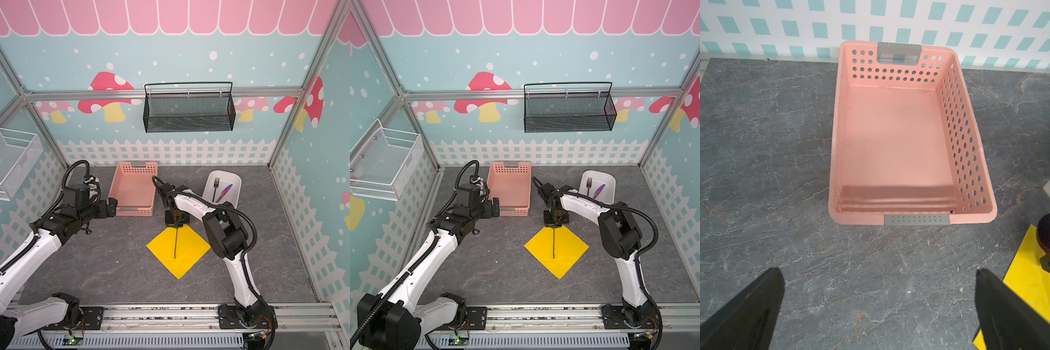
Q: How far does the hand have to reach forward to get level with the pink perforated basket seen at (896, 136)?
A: 29.6 centimeters
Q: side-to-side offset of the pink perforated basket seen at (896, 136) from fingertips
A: 4.0 centimeters to the right
